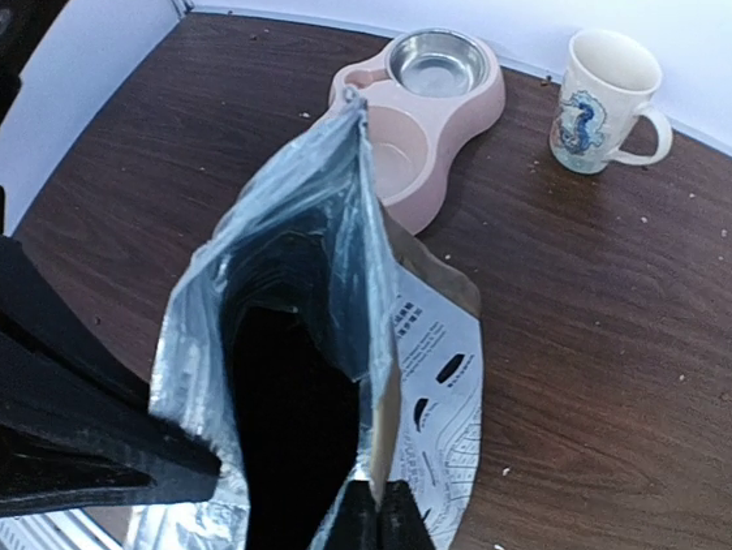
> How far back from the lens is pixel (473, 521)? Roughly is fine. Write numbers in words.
Thirteen inches.
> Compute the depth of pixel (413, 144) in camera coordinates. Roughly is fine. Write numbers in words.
Seventeen inches.
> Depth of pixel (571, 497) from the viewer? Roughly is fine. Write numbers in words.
Thirteen inches.
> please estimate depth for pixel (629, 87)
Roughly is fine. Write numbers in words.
Fourteen inches.
